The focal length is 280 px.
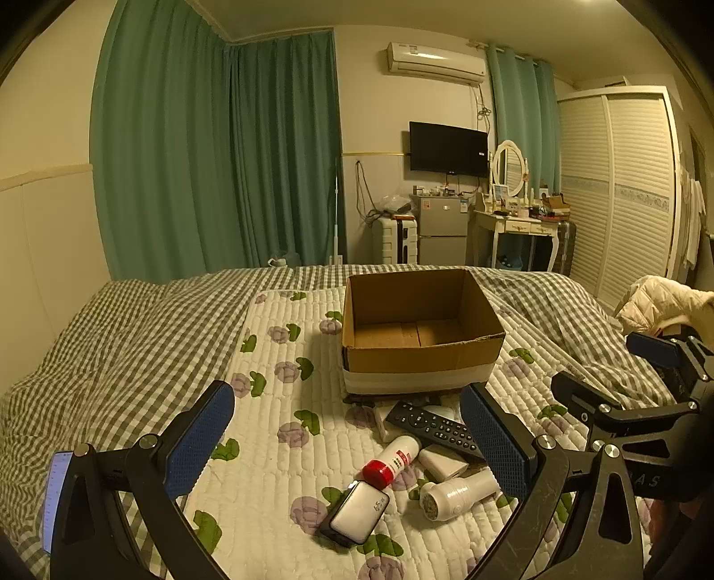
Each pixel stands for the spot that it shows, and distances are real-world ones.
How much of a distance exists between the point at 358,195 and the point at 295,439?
217.7 centimetres

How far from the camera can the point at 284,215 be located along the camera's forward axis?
227.0 cm

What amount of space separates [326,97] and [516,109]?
1.793 meters

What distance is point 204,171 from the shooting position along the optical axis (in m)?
1.500

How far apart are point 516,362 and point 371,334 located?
0.895ft

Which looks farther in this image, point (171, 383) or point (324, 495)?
point (171, 383)

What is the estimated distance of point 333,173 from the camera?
7.135 feet

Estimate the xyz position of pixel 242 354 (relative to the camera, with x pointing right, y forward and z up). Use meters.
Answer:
(-0.173, 0.435, -0.081)

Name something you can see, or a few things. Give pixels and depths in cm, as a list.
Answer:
- empty cardboard box (419, 352): 32.5 cm
- white lint shaver (460, 492): 21.2 cm
- red cap (379, 474): 25.8 cm
- fridge (442, 229): 192.9 cm
- quilted floral mat (277, 428): 33.3 cm
- small white block (442, 462): 27.4 cm

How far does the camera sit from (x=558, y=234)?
6.077 feet

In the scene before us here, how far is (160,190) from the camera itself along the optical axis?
3.583 feet

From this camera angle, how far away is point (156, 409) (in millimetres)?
256

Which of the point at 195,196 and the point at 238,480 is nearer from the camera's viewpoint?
the point at 238,480

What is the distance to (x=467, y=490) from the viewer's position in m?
0.215

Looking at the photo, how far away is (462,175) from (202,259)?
2.176 meters

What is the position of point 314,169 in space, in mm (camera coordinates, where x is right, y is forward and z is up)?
(-265, 2143, 1163)

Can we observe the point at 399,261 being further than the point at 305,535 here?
Yes

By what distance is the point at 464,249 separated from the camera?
2004 mm
